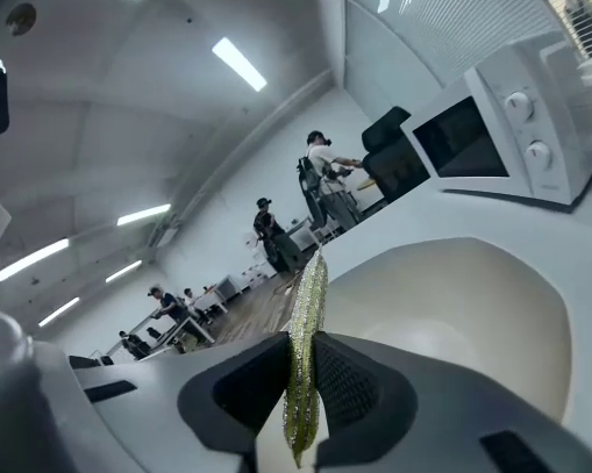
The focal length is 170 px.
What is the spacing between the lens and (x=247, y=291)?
4939 millimetres

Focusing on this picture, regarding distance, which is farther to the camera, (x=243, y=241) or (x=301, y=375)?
(x=243, y=241)

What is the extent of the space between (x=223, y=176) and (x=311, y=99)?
8.764 feet

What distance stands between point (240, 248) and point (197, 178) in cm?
206.1

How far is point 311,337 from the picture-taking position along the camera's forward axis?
0.099 metres

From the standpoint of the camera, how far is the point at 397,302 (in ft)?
0.749

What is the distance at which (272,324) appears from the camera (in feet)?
7.198

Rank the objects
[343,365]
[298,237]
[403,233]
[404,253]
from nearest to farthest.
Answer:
1. [343,365]
2. [404,253]
3. [403,233]
4. [298,237]

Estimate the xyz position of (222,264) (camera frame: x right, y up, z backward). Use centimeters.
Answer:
(-213.3, -79.9, -491.1)

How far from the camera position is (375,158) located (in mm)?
1051

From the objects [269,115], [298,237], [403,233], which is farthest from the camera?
[298,237]

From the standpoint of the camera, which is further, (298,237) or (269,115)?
(298,237)

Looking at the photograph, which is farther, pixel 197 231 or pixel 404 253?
pixel 197 231

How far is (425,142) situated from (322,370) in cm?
59.5

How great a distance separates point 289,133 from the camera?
3596 millimetres

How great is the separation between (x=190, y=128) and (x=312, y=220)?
3157 mm

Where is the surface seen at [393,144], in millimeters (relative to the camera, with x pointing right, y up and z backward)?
(601, 579, -952)

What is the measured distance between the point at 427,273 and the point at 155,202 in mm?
5447

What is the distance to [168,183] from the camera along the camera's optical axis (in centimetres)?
377.6

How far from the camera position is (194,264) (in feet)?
17.077

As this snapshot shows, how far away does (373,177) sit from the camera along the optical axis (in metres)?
1.101

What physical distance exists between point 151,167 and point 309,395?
4471mm

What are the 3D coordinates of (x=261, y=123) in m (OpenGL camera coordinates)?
(-0.708, 2.270, -3.223)
